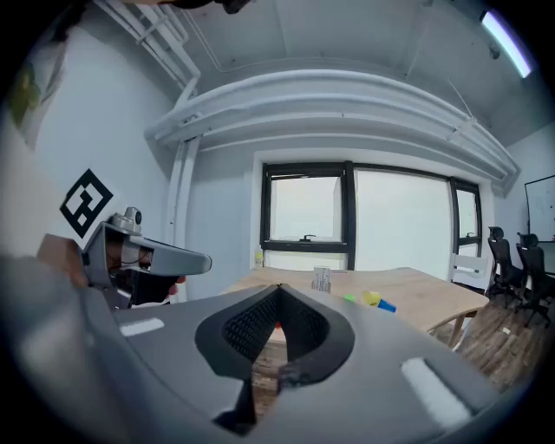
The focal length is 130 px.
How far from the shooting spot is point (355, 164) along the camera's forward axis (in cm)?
123.2

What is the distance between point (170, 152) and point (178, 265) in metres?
1.873

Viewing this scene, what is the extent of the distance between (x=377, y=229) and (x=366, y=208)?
251 mm

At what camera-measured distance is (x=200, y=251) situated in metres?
1.211

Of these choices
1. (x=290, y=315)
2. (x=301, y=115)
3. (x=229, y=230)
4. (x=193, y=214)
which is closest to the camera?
(x=290, y=315)

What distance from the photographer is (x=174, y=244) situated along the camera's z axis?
40.03 inches

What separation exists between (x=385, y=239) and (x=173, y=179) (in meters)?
2.266

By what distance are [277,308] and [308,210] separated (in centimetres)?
133.0

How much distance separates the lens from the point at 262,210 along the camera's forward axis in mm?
1368

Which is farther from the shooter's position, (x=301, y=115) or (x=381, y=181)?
(x=381, y=181)

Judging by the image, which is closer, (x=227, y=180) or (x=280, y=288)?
(x=280, y=288)

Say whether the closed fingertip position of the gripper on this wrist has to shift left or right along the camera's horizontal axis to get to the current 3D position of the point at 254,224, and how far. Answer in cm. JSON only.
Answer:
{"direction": "left", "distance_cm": 22.5}

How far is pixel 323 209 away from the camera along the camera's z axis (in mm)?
1345

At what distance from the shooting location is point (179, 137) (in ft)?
3.267

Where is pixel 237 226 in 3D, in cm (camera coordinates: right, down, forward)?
(-37.9, 6.6, 113.6)

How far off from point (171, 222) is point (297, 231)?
127.2 cm

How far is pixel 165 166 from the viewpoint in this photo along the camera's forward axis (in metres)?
1.173

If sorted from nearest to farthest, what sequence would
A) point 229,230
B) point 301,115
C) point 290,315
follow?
point 290,315
point 301,115
point 229,230

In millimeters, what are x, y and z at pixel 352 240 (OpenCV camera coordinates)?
(705, 206, 1161)

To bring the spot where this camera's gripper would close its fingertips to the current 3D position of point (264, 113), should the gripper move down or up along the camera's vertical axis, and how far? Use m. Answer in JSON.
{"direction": "up", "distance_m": 0.884}

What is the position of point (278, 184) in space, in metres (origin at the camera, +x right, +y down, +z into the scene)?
(-0.009, -0.399, 1.452)

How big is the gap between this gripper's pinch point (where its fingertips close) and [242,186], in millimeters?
1153

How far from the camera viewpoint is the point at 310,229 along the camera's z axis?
4.479 ft

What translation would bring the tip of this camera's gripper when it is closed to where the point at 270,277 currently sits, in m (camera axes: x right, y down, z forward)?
(-0.057, 0.345, 0.736)

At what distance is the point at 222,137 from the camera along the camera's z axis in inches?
47.82

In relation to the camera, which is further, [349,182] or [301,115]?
[349,182]

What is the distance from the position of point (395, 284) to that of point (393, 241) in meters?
0.766
